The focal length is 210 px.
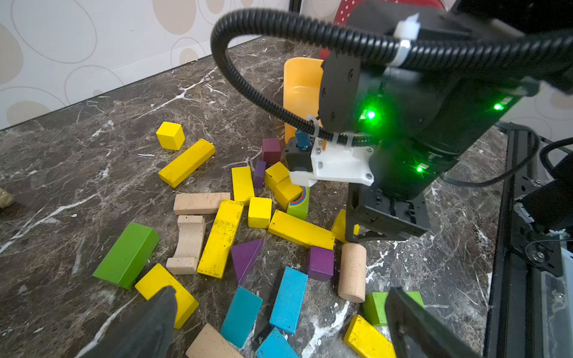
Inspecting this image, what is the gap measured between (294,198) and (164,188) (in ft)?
0.64

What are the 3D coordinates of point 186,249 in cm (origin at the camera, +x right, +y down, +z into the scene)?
(-12.3, 8.2, 25.5)

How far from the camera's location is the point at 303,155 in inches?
8.59

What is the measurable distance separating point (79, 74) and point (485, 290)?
2.507 feet

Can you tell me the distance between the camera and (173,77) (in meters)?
0.47

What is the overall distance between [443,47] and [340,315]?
0.26 m

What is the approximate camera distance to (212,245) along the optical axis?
10.02 inches

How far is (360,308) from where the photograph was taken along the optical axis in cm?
26.0

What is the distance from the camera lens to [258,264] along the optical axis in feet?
0.88

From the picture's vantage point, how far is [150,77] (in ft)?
1.51

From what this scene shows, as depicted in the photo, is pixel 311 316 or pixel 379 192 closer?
pixel 379 192

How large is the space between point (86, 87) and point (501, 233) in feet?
2.65

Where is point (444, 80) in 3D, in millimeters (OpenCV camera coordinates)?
(91, -53, 124)

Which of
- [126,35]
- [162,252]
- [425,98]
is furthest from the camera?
[126,35]

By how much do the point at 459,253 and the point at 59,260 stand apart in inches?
21.01

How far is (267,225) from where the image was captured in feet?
0.95

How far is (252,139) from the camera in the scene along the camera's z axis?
0.40 meters

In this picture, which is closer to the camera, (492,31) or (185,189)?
(492,31)

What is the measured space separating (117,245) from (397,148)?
0.990ft

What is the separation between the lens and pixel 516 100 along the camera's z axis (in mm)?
129

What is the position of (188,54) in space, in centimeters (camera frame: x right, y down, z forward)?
(-26.1, -30.8, 54.7)

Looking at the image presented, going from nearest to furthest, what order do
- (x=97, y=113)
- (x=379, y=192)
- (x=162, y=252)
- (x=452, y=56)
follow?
(x=452, y=56), (x=379, y=192), (x=162, y=252), (x=97, y=113)

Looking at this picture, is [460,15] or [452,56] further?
[460,15]
